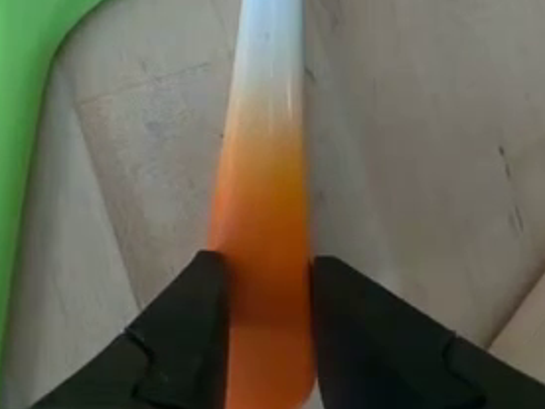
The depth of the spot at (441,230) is 11cm.
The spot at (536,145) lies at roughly 11cm from the camera.
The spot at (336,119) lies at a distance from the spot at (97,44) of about 4cm.
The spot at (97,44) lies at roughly 10cm from the camera.
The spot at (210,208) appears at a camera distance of 10cm.
